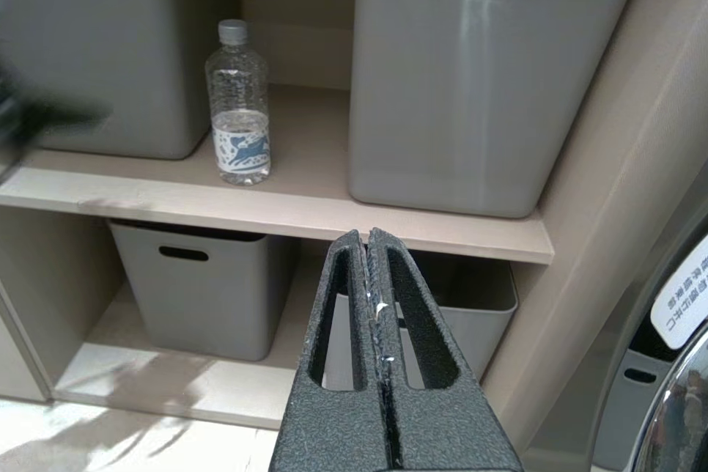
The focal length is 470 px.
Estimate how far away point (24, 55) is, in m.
0.55
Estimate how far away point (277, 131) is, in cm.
72.4
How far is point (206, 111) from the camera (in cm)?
65.9
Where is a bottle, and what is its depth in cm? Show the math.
Pixel: (239, 106)
Endpoints: (209, 104), (267, 101)
Apparent span = sqrt((267 - 209)^2 + (104 - 101)^2) = 58 px
Physical span: about 6.9 cm
Depth = focal length * physical span / apparent span = 470 * 6.9 / 58 = 55.9 cm
